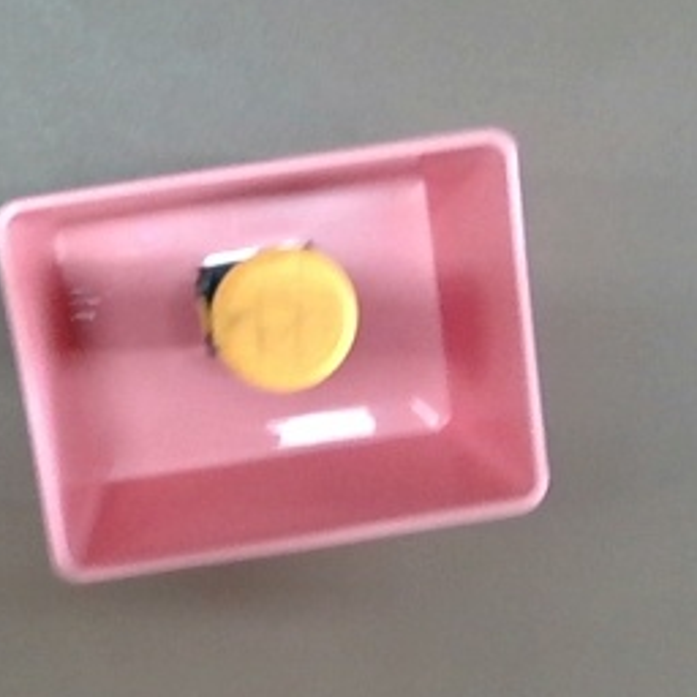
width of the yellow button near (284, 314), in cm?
4.0 centimetres
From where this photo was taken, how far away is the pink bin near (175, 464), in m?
0.369 metres
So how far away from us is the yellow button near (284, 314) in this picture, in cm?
28.0 centimetres
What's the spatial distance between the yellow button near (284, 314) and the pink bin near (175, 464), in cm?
10.6 centimetres
